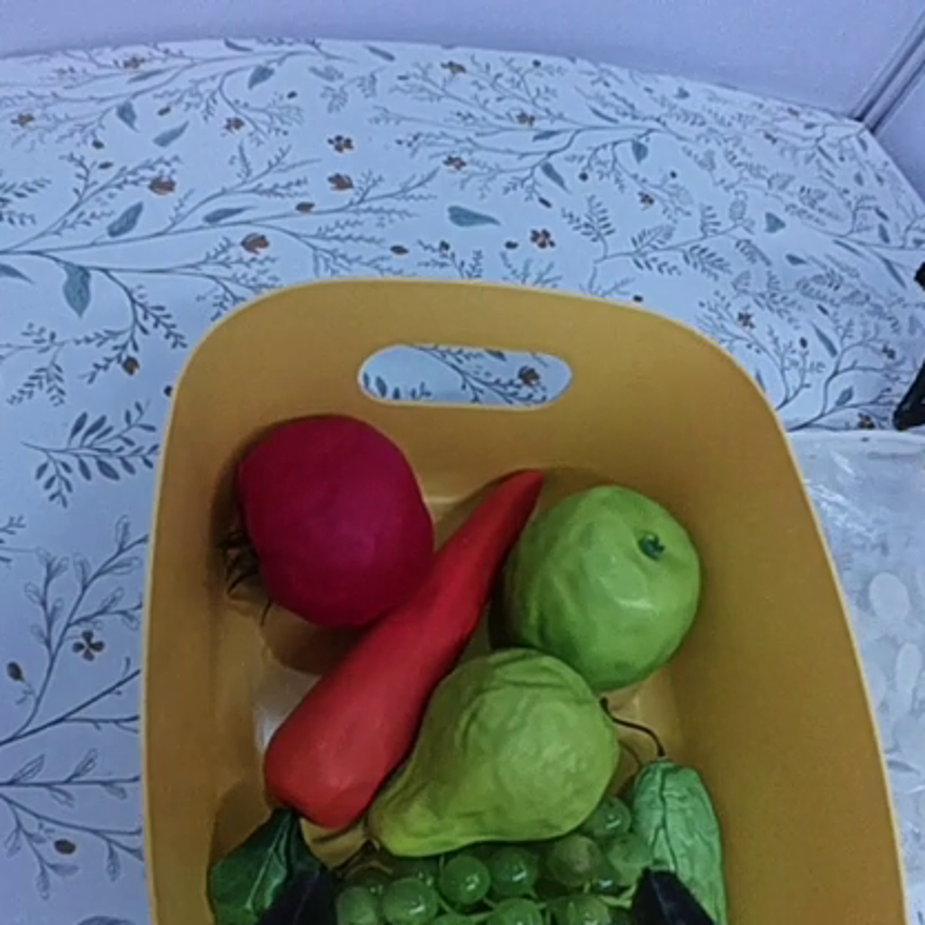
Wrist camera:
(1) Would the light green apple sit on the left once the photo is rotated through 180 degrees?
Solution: Yes
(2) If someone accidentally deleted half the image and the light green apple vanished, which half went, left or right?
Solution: Right
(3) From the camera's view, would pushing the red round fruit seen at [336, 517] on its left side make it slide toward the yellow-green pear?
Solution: Yes
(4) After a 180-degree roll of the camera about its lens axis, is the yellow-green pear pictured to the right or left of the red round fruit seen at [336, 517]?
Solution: Left
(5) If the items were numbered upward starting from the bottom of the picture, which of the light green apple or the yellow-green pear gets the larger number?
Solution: The light green apple
